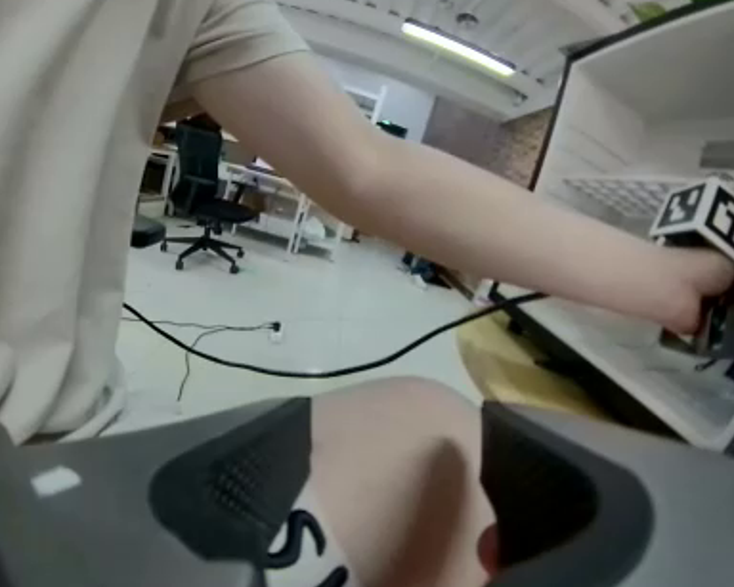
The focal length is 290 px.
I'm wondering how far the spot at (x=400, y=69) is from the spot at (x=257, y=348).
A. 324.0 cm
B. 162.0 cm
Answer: A.
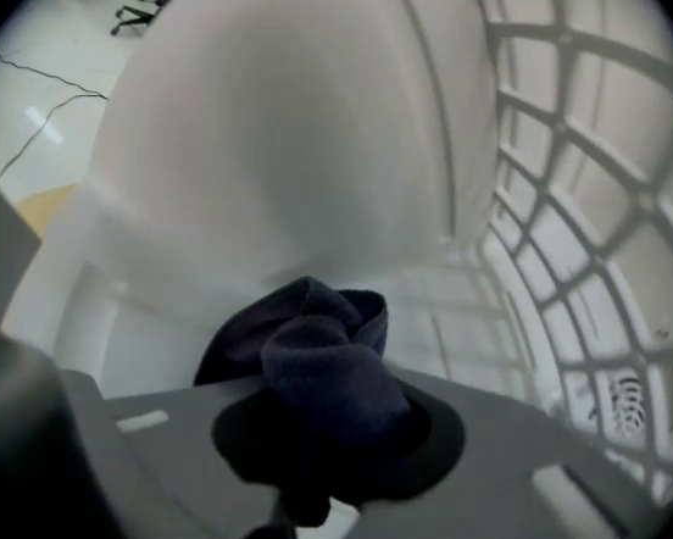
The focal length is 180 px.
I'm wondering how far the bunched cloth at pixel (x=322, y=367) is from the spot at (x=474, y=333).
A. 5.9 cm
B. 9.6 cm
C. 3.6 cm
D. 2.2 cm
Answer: B.
